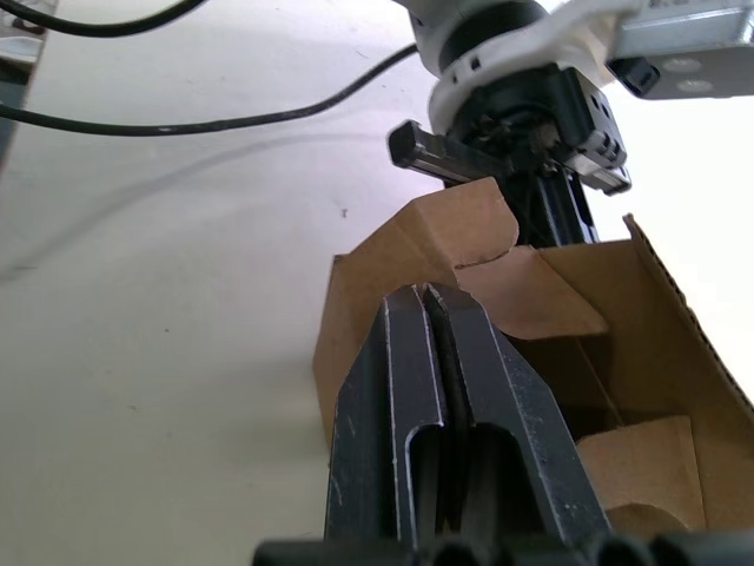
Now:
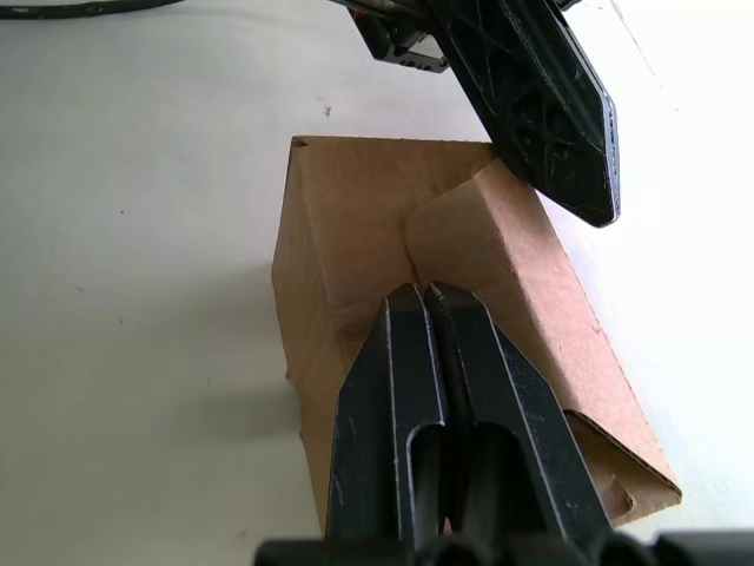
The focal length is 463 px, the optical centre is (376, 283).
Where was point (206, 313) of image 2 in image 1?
[246, 422]
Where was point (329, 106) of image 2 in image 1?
[345, 208]
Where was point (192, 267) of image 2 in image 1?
[232, 378]
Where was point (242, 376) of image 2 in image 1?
[281, 482]
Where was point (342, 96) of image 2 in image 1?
[357, 199]
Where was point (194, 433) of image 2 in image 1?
[241, 541]
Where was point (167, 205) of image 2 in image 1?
[207, 322]
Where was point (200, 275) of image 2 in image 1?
[239, 386]
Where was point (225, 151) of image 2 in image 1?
[255, 265]
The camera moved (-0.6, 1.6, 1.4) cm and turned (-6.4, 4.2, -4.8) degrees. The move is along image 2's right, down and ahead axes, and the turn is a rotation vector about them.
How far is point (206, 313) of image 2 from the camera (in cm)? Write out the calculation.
In image 1: (246, 422)
Lens distortion: small
With the camera's turn undone = (246, 422) rotated by (6.4, -4.2, 4.8) degrees = (203, 357)
Shift in y = 357 - 313 = 44 px
Pixels from centre = 357 - 283 = 74 px
Depth = (focal length × move down - pixels from centre × move ahead) / shift = (463 × 1.6 - 74 × 1.4) / 44 = (740.8 - 103.6) / 44 = 637.2 / 44 = 14.5 cm
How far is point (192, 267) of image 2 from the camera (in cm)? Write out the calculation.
In image 1: (232, 378)
Lens distortion: small
With the camera's turn undone = (232, 378) rotated by (6.4, -4.2, 4.8) degrees = (191, 313)
Shift in y = 313 - 267 = 46 px
Pixels from centre = 313 - 283 = 30 px
Depth = (focal length × move down - pixels from centre × move ahead) / shift = (463 × 1.6 - 30 × 1.4) / 46 = (740.8 - 42) / 46 = 698.8 / 46 = 15.2 cm
